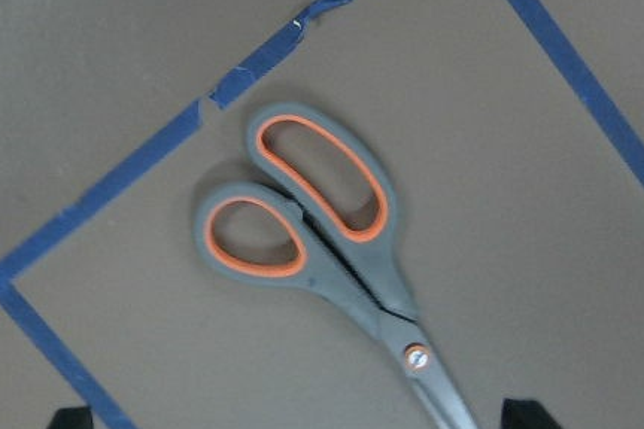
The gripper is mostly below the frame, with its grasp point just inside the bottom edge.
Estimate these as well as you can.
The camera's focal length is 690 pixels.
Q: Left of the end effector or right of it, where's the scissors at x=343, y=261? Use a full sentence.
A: The side of the gripper that the scissors at x=343, y=261 is on is the right.
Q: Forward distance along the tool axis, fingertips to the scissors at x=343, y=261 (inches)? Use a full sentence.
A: The remaining forward travel before the fingers are even with the scissors at x=343, y=261 is 5.0 inches.
